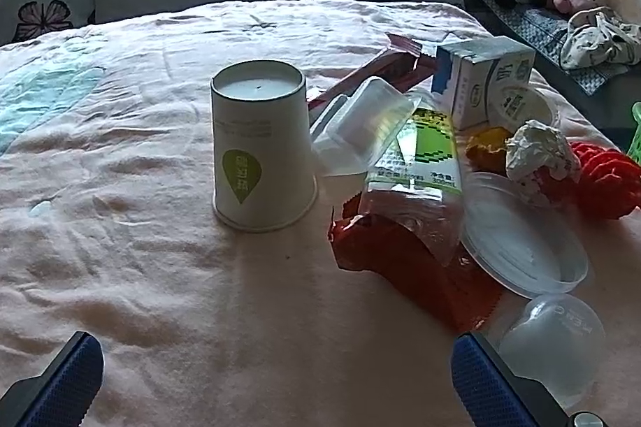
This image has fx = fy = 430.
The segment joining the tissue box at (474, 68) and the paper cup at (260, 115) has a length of 19.5 cm.
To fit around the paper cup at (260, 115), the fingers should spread 5.5 cm.
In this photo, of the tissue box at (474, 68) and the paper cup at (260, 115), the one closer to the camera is the paper cup.
